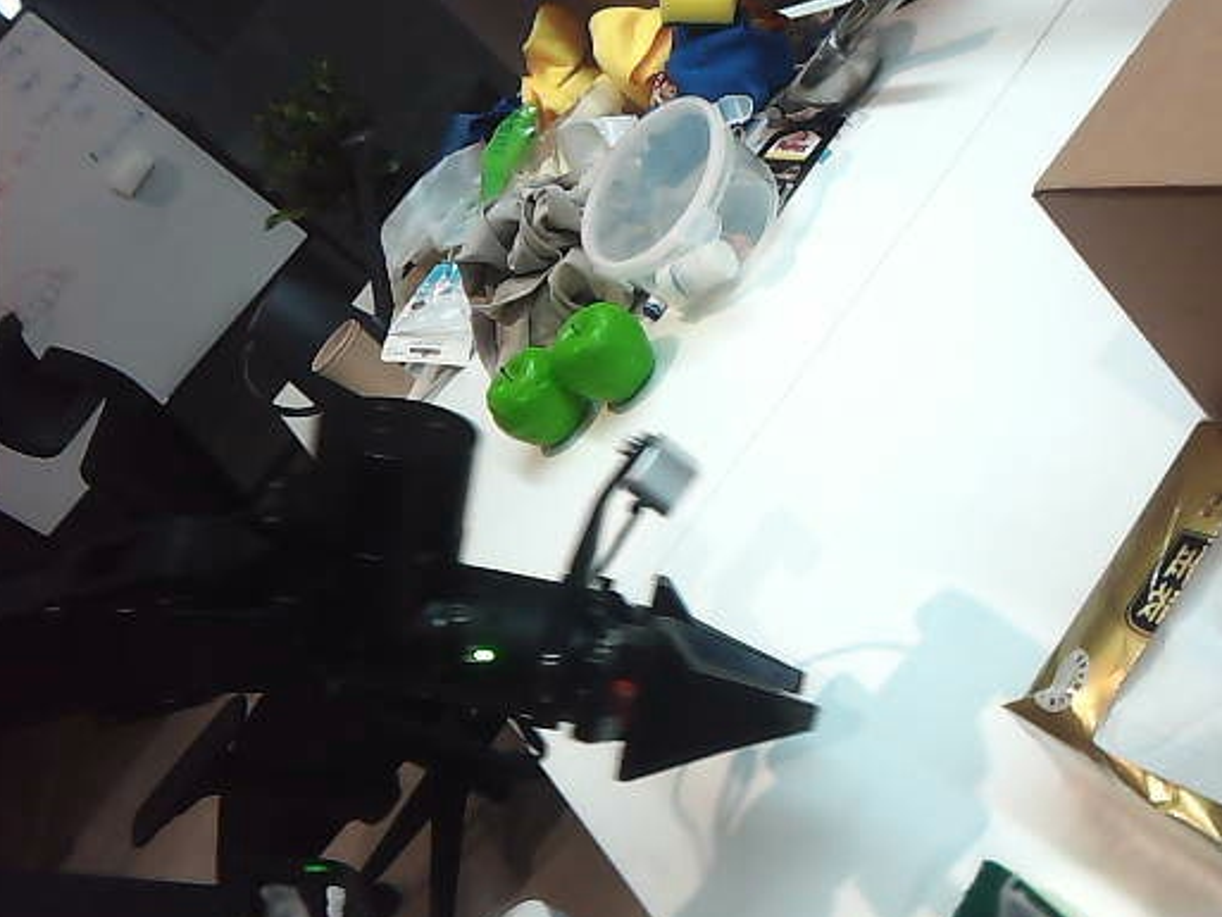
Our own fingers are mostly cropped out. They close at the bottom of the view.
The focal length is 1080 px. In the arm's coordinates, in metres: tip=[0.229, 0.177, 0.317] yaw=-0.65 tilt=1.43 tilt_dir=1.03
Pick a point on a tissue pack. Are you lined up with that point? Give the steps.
Tissue pack: pixel (1070, 696)
Going straight down, the gripper lands: below the image
Gap right in the image ≈ -0.042 m
Gap up in the image ≈ 0.181 m
Image right, in the arm's axes = (cos(yaw), sin(yaw)) = (cos(-0.65), sin(-0.65)) = (0.796, -0.605)
Image up, in the arm's axes = (-sin(yaw), cos(yaw)) = (0.605, 0.796)
Move = gap right × image right + gap up × image up = -0.042 × (0.796, -0.605) + 0.181 × (0.605, 0.796) = (0.076, 0.169) m
New position = tip + move = (0.229, 0.177) + (0.076, 0.169) = (0.305, 0.346) m
Length of the move = √(0.076² + 0.169²) = 0.185 m
Lined up (within 0.02 m)? 0.185 ≥ 0.02, so no
